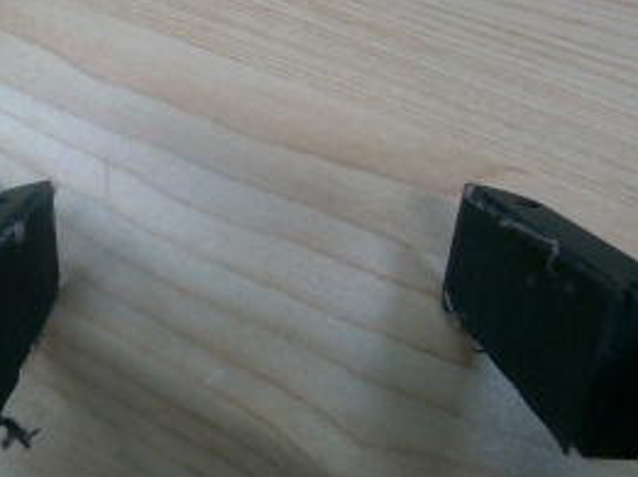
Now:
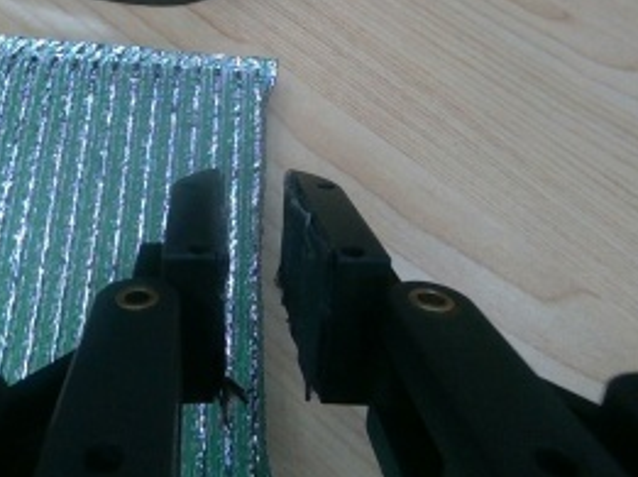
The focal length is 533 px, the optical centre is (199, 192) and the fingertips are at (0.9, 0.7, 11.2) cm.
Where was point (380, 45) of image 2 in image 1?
out of view
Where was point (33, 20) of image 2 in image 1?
out of view
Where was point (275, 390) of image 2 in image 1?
[71, 422]
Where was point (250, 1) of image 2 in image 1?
out of view
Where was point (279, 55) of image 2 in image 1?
out of view
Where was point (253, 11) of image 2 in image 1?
out of view
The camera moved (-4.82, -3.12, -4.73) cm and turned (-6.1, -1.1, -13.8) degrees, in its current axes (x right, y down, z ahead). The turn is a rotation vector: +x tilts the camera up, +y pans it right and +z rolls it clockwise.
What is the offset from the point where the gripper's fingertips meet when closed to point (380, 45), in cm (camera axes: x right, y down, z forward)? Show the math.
Match in image 1: out of view, so can't triangulate
Estimated depth ≈ 19.0 cm
Right of the camera = (x - centre x) · depth / focal length = (380 - 199) · 19.0 / 533 = 6.5 cm
Down from the camera = (y - centre y) · depth / focal length = (45 - 192) · 19.0 / 533 = -5.2 cm
Offset = (right, down, depth) - fingertips = (6.5, -5.2, 19.0) - (0.9, 0.7, 11.2) = (5.6, -5.9, 7.8) cm
Between the fingers? no
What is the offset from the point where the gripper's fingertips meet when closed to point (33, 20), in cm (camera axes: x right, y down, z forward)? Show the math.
Match in image 1: out of view, so can't triangulate
Estimated depth ≈ 18.2 cm
Right of the camera = (x - centre x) · depth / focal length = (33 - 199) · 18.2 / 533 = -5.7 cm
Down from the camera = (y - centre y) · depth / focal length = (20 - 192) · 18.2 / 533 = -5.9 cm
Offset = (right, down, depth) - fingertips = (-5.7, -5.9, 18.2) - (0.9, 0.7, 11.2) = (-6.6, -6.6, 7.0) cm
Between the fingers? no
